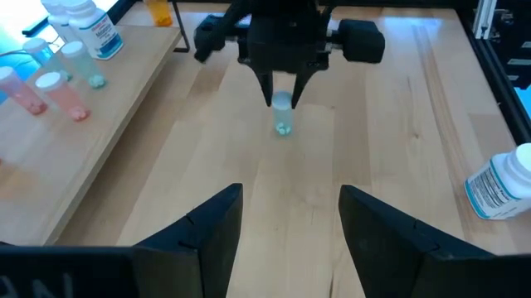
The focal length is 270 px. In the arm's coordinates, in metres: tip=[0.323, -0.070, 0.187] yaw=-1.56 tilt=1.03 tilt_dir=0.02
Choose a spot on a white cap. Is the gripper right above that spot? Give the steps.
White cap: at (51, 81)
Where the gripper would land: (284, 295)
Error right in the picture: about -0.263 m
Error up in the picture: about 0.204 m
Picture right, in the arm's axes = (cos(yaw), sin(yaw)) = (cos(-1.56), sin(-1.56)) = (0.011, -1.000)
Picture up, in the arm's axes = (-sin(yaw), cos(yaw)) = (1.000, 0.011)
Move = error right * picture right + error up * picture up = -0.263 * (0.011, -1.000) + 0.204 * (1.000, 0.011) = (0.201, 0.265) m
New position = tip + move = (0.323, -0.070) + (0.201, 0.265) = (0.524, 0.195) m
Length of the move = sqrt(0.201^2 + 0.265^2) = 0.333 m
Lined up (within 0.02 m)? 0.333 >= 0.02, so no
